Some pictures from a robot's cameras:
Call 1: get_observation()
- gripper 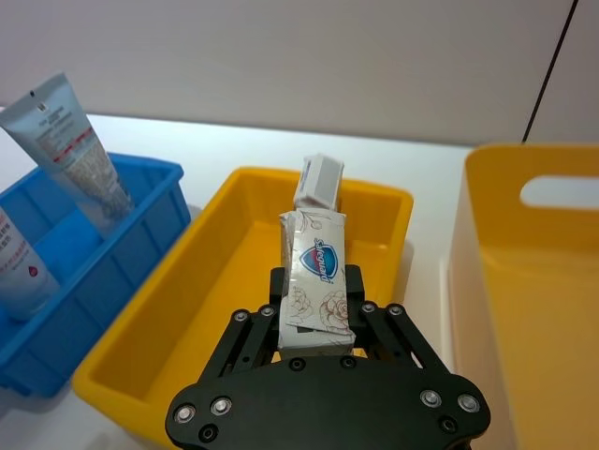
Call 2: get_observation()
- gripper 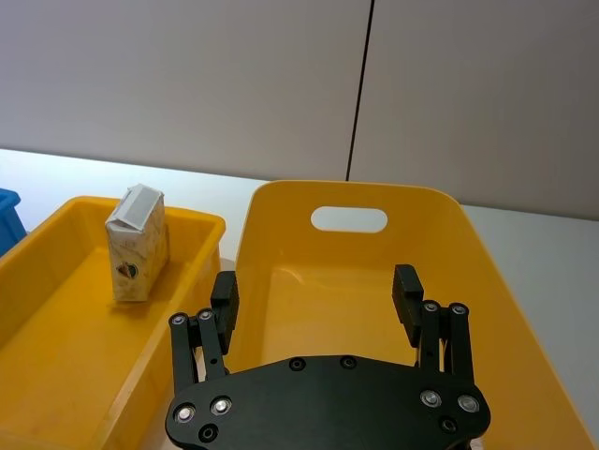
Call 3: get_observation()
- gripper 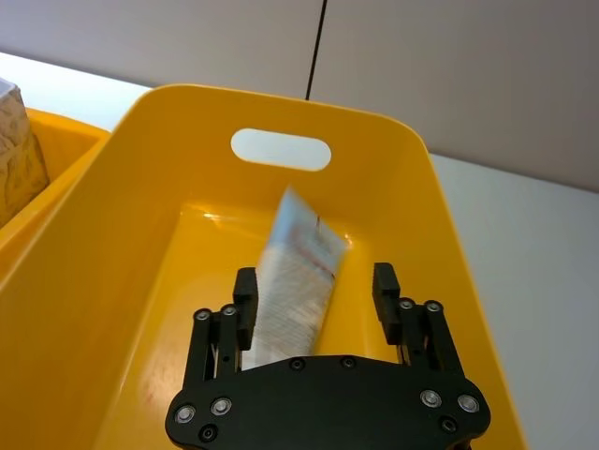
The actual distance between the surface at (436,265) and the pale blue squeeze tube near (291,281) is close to 11 centimetres.
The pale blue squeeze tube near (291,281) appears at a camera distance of 28 centimetres.
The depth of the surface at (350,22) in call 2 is 38 centimetres.
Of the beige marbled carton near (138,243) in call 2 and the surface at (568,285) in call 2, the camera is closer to the beige marbled carton near (138,243) in call 2.
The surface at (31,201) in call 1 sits 40 centimetres from the camera.
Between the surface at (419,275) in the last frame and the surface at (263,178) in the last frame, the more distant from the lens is the surface at (263,178) in the last frame.
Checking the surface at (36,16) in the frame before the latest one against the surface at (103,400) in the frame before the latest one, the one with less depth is the surface at (103,400) in the frame before the latest one.
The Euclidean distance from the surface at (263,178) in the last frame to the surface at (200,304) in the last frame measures 11 centimetres.
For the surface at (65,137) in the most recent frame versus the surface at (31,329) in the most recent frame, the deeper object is the surface at (65,137) in the most recent frame.
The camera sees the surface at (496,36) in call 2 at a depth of 37 centimetres.
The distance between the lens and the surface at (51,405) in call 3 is 18 centimetres.
